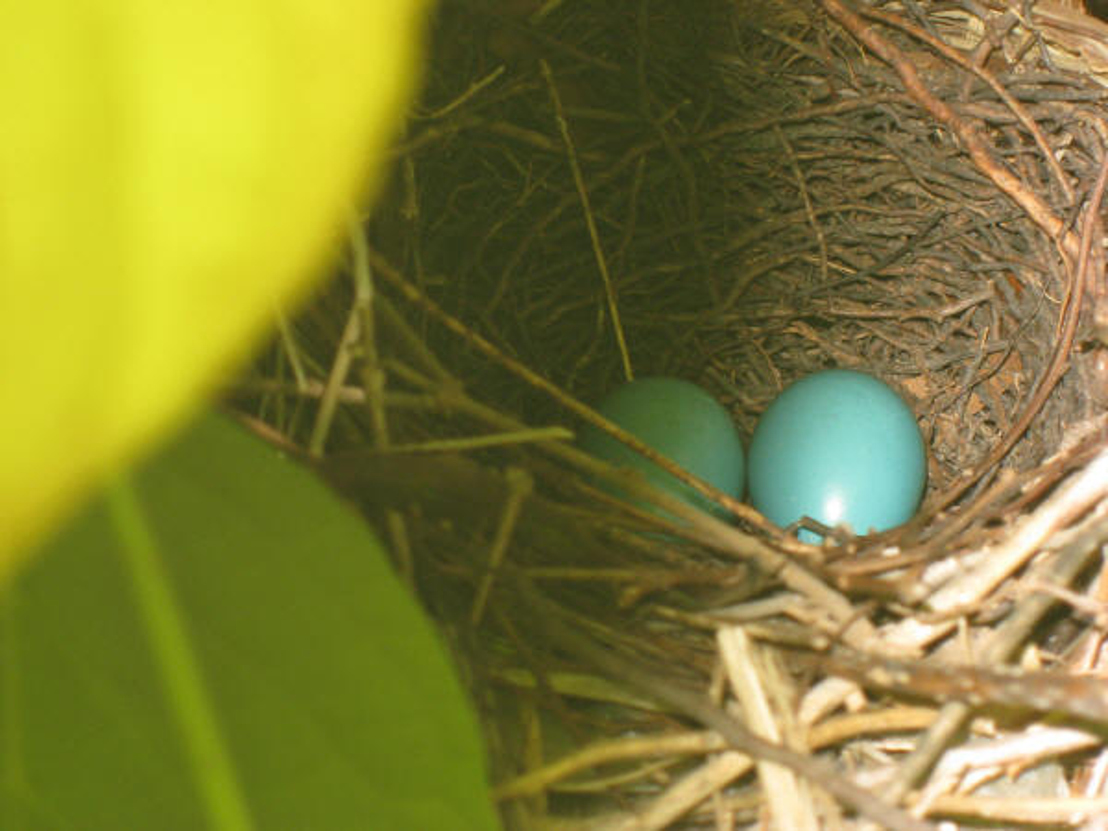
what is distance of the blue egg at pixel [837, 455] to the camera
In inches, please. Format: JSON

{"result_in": 6.0}

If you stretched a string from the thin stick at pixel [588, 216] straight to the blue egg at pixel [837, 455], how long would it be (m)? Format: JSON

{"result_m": 0.042}

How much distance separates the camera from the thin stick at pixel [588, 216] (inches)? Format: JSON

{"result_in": 6.3}

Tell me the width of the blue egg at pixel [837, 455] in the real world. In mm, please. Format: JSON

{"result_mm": 21}

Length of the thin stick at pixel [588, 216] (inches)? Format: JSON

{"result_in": 1.6}

